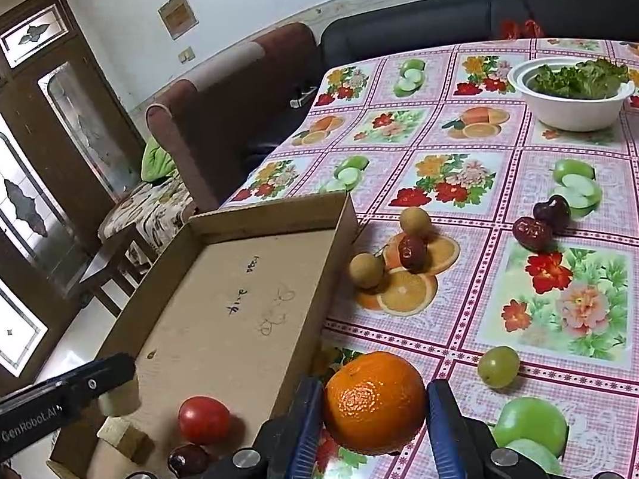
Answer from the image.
### I need the width of the orange @ (373, 406).
3.2 centimetres

### If I'm looking through this camera, how far away is the green grape @ (500, 363)?
18.6 centimetres

### Need the farther of the tomato @ (204, 418) and the orange @ (373, 406) from the camera.
the tomato

